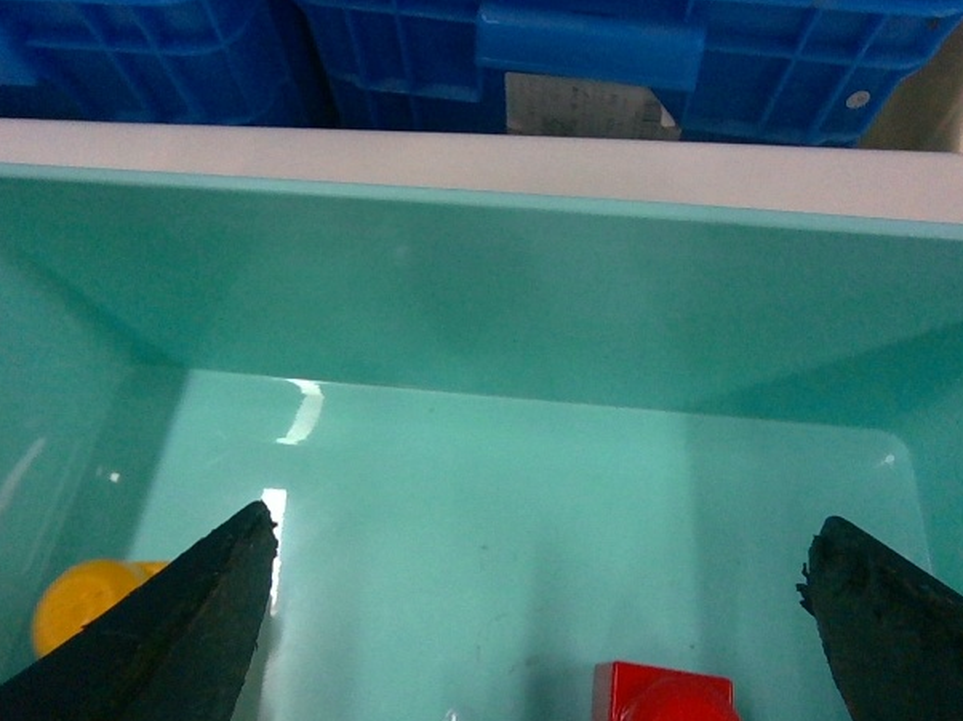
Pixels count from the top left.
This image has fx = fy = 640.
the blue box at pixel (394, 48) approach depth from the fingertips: 29.0 centimeters
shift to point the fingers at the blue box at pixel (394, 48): 5.9 centimeters left / 5.5 centimeters up
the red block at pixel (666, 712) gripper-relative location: 3.2 centimeters right / 6.4 centimeters down / 1.0 centimeters forward
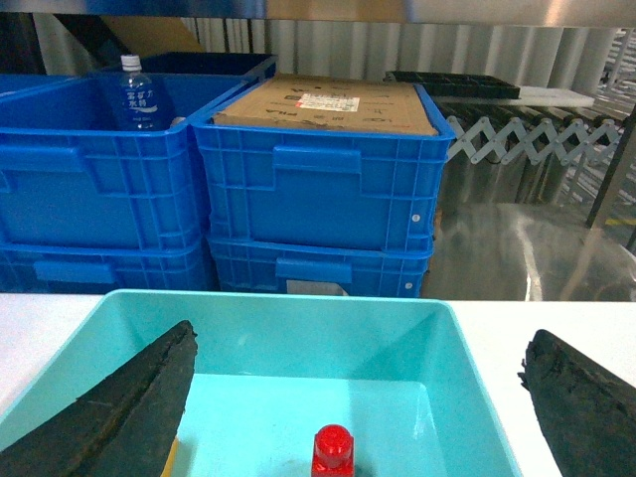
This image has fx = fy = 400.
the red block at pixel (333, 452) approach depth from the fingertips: 9.0 centimeters
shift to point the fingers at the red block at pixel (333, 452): 0.4 centimeters left / 19.1 centimeters down
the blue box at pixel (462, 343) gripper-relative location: 9.8 centimeters right / 15.3 centimeters down / 16.0 centimeters forward
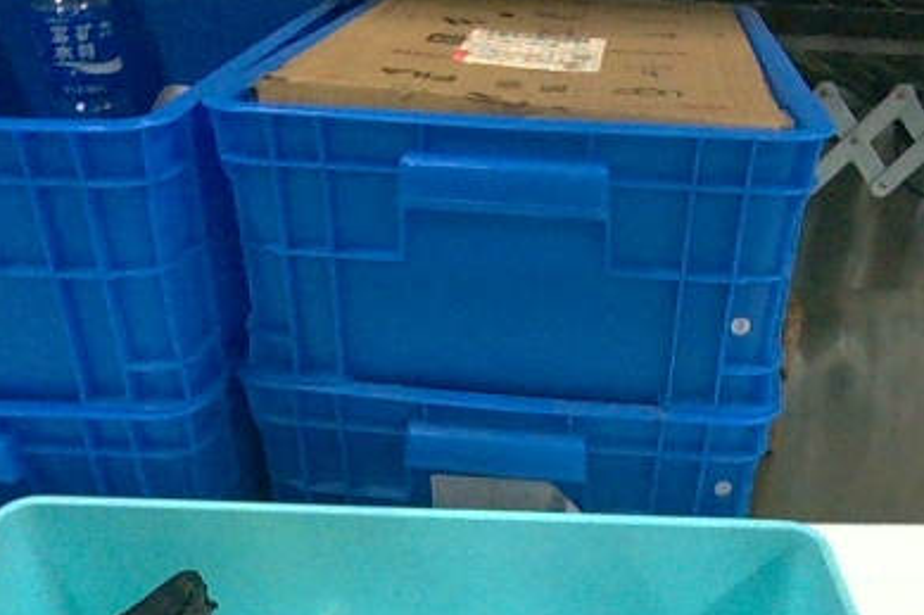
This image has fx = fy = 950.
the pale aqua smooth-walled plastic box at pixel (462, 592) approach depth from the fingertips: 21.0 centimeters
